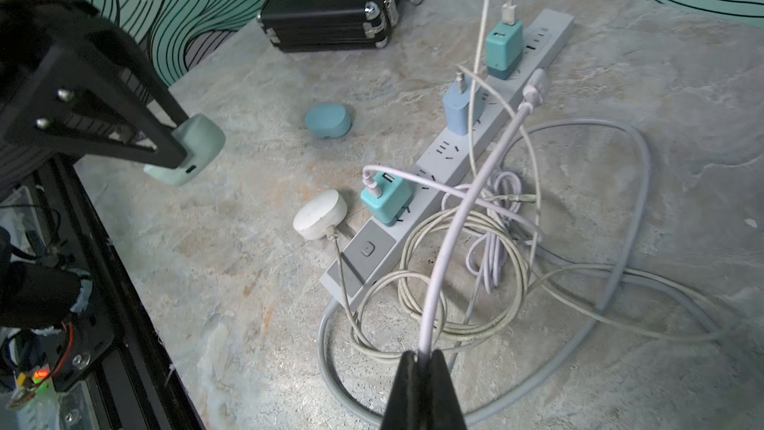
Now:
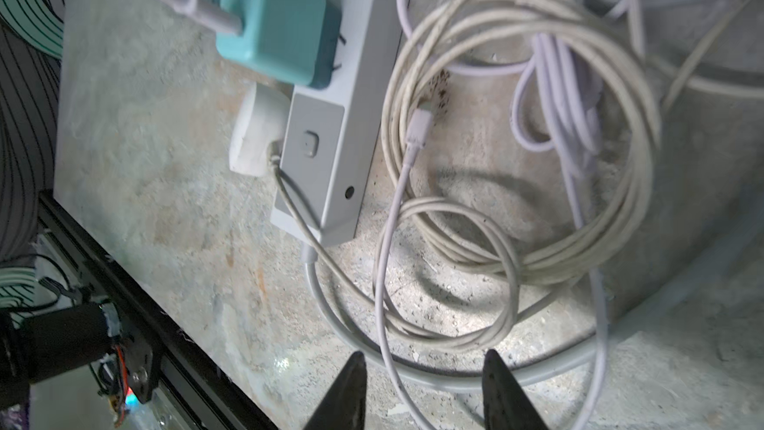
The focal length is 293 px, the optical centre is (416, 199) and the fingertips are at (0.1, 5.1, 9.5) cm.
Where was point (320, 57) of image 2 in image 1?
[397, 214]
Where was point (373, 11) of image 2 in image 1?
[429, 204]
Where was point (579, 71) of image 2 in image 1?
[500, 250]
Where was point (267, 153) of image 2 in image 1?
[327, 231]
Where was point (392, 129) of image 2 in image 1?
[410, 245]
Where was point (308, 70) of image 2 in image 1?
[390, 218]
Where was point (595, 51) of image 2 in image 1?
[509, 247]
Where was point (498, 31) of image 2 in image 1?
[474, 224]
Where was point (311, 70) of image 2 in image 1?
[391, 218]
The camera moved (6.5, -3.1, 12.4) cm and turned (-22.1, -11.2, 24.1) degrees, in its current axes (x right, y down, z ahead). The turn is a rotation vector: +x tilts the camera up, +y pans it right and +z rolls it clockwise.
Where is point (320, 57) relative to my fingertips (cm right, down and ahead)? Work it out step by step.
Same point in image 1: (397, 214)
Lens distortion: small
With the camera's turn undone = (397, 214) rotated by (22.1, 11.2, -24.1) degrees = (438, 95)
Shift in x = 438 - 320 = 118 px
Pixels from centre = 438 - 416 = 22 px
Depth = (focal length · move right - pixels from centre · move ahead) / shift = (293 · 6.5 - 22 · 12.4) / 118 = (1904.5 - 272.8) / 118 = 1631.7 / 118 = 13.8 cm
Right of the camera ≈ -4.6 cm
Down from the camera ≈ -6.3 cm
Offset = (right, down, depth) - fingertips = (-4.6, -6.3, 13.8) - (0.1, 5.1, 9.5) = (-4.7, -11.4, 4.3) cm
Between the fingers? no
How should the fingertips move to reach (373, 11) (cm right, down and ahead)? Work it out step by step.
Same point in image 1: (429, 204)
Lens distortion: small
With the camera's turn undone = (429, 204) rotated by (22.1, 11.2, -24.1) degrees = (465, 68)
Shift in x = 465 - 373 = 92 px
Pixels from centre = 465 - 416 = 49 px
Depth = (focal length · move right - pixels from centre · move ahead) / shift = (293 · 6.5 - 49 · 12.4) / 92 = (1904.5 - 607.6) / 92 = 1296.9 / 92 = 14.1 cm
Right of the camera ≈ -2.1 cm
Down from the camera ≈ -8.5 cm
Offset = (right, down, depth) - fingertips = (-2.1, -8.5, 14.1) - (0.1, 5.1, 9.5) = (-2.2, -13.6, 4.6) cm
Between the fingers? no
